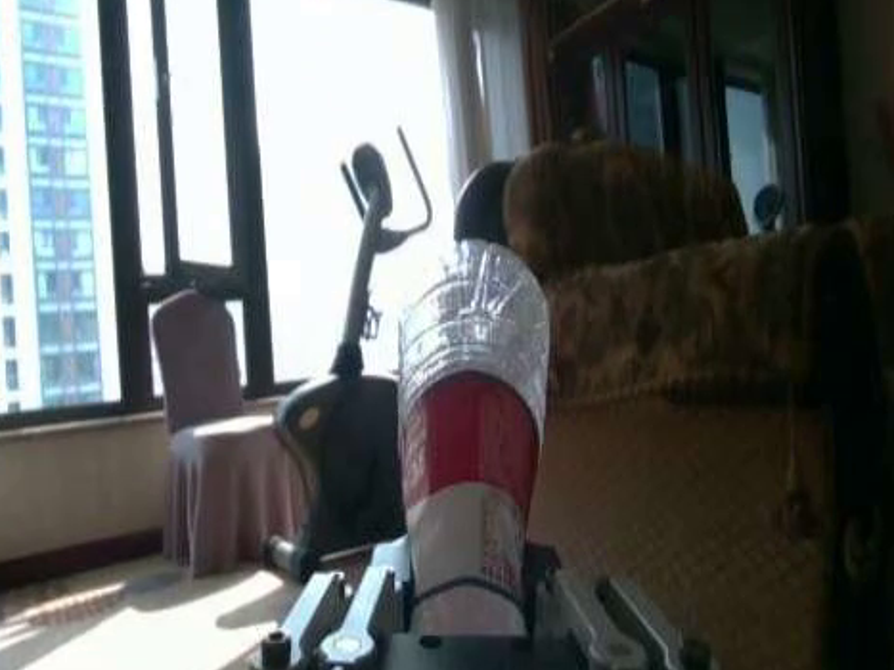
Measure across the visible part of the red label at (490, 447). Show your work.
Real size: about 4.3 cm
Opposite edges: (405, 433), (537, 455)
Apparent size = sqrt((537 - 405)^2 + (455 - 433)^2) = 134 px
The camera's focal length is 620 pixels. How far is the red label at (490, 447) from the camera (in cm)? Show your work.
Depth = focal length * real size / apparent size = 620 * 4.3 / 134 = 19.9 cm
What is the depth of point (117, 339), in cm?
291.3
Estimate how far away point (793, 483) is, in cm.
90.5
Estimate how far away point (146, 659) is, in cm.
170.8
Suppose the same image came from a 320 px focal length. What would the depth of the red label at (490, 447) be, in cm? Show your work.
Depth = focal length * real size / apparent size = 320 * 4.3 / 134 = 10.3 cm
